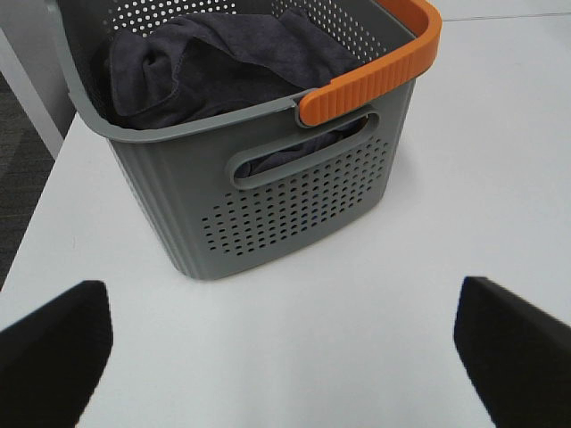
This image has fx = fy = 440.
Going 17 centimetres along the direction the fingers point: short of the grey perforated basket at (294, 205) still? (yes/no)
Yes
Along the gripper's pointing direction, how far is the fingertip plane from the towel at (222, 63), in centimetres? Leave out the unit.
34.6
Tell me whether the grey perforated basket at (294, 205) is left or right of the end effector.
right
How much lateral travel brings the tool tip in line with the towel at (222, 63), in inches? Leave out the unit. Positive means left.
2.1
